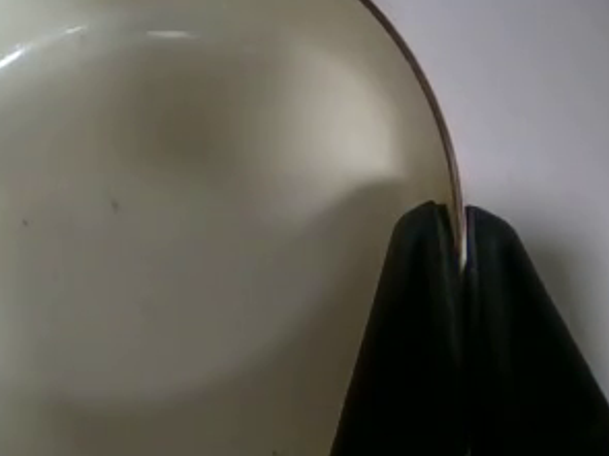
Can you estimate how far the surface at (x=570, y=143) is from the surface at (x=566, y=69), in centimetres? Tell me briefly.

I'd say 1.8cm.

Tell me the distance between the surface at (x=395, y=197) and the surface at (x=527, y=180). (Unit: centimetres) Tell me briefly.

Somewhere around 3.0cm.

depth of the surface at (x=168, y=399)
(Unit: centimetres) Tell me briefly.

16.3cm.

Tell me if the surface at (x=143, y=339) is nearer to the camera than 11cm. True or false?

False

